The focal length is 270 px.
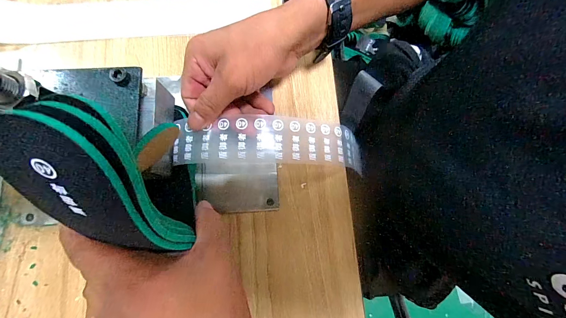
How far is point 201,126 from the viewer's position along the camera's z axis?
234mm

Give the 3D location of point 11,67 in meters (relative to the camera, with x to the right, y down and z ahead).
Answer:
(-0.287, -0.096, 0.285)

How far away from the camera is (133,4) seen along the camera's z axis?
0.30m

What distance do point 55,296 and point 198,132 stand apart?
0.19 metres

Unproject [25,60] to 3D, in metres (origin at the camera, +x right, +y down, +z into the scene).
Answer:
(-0.275, -0.105, 0.287)

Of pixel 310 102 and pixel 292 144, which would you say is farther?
pixel 310 102

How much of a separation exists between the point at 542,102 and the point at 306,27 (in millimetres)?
258

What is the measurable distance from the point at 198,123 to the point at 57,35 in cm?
20.8

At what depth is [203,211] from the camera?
0.21m

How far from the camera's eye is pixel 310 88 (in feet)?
0.92

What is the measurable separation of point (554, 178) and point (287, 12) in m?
0.31

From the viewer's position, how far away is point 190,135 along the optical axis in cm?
23.9

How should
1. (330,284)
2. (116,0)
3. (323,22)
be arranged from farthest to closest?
(116,0)
(330,284)
(323,22)

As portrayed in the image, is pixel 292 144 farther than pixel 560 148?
No

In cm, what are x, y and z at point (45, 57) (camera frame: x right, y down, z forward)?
(-25.5, -10.9, 28.9)

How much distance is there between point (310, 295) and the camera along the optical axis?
241mm

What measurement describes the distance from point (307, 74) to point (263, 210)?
0.15 m

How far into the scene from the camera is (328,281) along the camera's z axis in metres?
0.24

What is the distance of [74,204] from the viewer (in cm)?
14.9

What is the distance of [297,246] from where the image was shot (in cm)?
25.2

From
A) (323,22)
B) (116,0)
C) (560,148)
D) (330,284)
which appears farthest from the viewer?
(116,0)

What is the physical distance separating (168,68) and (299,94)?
0.14 m

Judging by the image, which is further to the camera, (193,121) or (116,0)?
(116,0)
